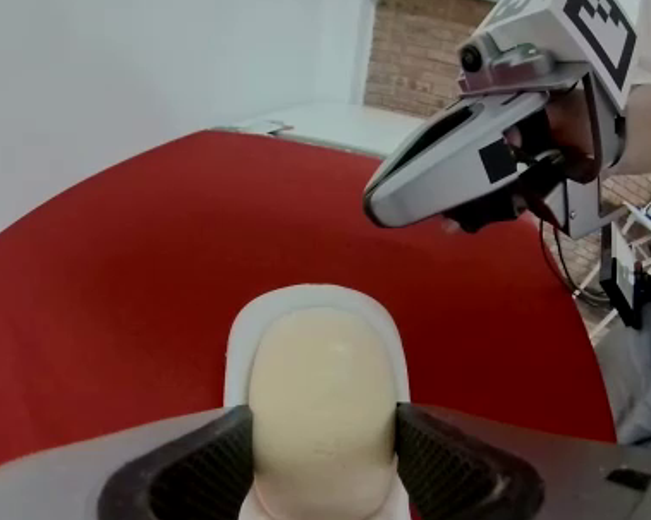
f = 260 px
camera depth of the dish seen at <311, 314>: 9.8 cm
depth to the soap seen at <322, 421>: 8.0 cm
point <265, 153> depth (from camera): 51.0 cm
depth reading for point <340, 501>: 7.2 cm
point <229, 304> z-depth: 20.1 cm
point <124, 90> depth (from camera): 39.5 cm
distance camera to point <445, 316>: 22.1 cm
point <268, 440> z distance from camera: 8.0 cm
